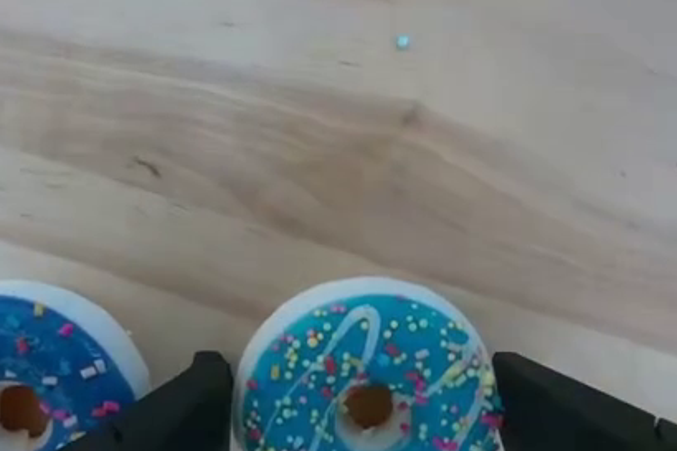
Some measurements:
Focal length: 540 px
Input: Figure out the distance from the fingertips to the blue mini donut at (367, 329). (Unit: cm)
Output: 2.8
